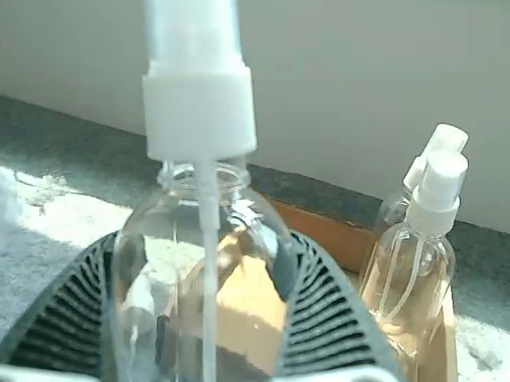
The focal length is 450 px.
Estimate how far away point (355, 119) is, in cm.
45.0
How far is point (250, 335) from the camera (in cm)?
10.0
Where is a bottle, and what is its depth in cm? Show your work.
Location: (409, 271)
Edges: (373, 251), (451, 277)
Apparent size = sqrt((451 - 373)^2 + (277 - 251)^2) = 82 px
Physical size ≈ 4.5 cm
Distance from the camera = focal length * physical size / apparent size = 450 * 4.5 / 82 = 24.7 cm
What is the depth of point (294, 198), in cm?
45.5
